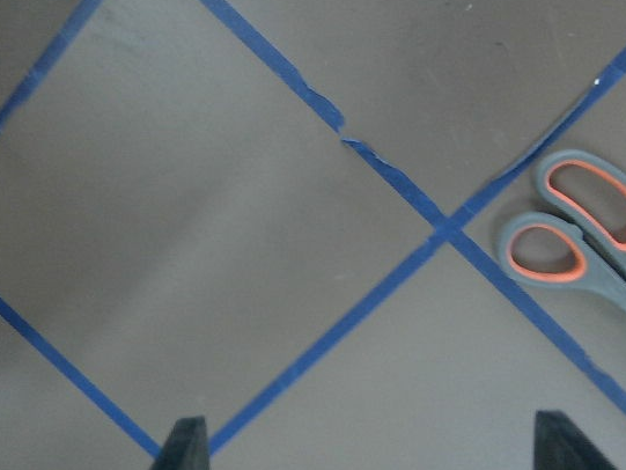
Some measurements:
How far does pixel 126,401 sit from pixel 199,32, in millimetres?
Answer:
235
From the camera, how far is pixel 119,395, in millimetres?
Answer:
354
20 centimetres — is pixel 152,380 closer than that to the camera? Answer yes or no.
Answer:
no
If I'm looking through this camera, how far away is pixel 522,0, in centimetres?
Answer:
27.2
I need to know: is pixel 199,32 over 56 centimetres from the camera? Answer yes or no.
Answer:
no
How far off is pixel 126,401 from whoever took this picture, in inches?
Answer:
13.9
